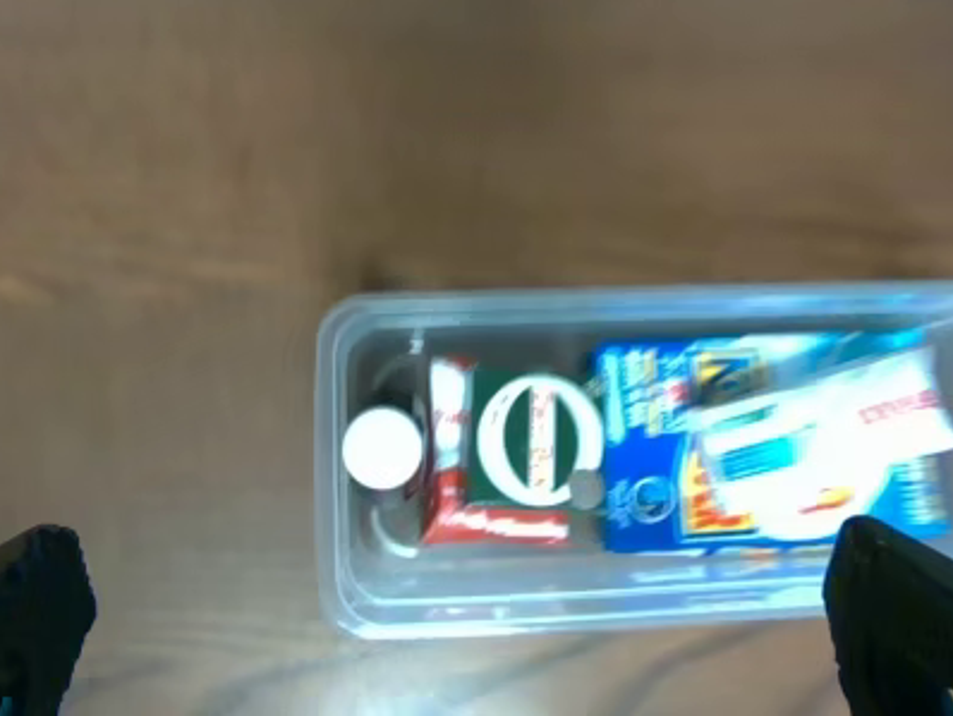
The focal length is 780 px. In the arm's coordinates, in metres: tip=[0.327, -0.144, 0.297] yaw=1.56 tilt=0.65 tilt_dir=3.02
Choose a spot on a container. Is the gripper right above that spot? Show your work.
Container: pixel (403, 587)
Spot straight below the gripper: (389, 478)
Gap right in the picture: about 0.012 m
Gap up in the picture: about -0.059 m
Picture right, in the arm's axes = (cos(yaw), sin(yaw)) = (cos(1.56), sin(1.56)) = (0.011, 1.000)
Picture up, in the arm's axes = (-sin(yaw), cos(yaw)) = (-1.000, 0.011)
Move = gap right * picture right + gap up * picture up = 0.012 * (0.011, 1.000) + (-0.059) * (-1.000, 0.011) = (0.059, 0.011) m
Target = tip + move = (0.327, -0.144) + (0.059, 0.011) = (0.386, -0.133) m
Length of the move = sqrt(0.059^2 + 0.011^2) = 0.060 m
Lined up (within 0.02 m)? 0.060 >= 0.02, so no
